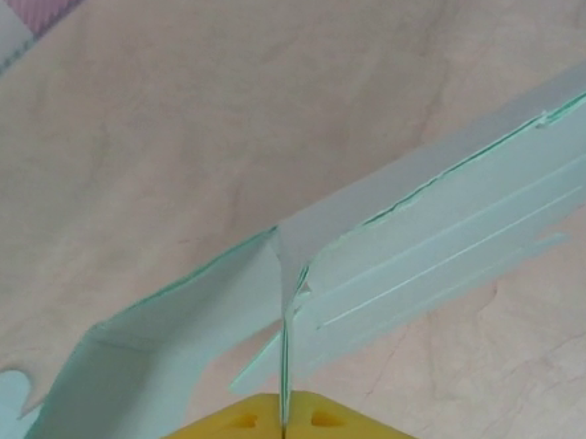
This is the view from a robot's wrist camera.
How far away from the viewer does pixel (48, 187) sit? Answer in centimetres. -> about 46.1 centimetres
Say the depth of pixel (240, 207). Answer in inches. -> about 17.5 inches
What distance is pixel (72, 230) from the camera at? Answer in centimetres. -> about 44.9 centimetres
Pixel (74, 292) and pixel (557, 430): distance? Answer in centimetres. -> about 39.5 centimetres
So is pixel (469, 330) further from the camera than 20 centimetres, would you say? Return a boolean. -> true
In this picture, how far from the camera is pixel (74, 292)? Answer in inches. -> about 17.1 inches
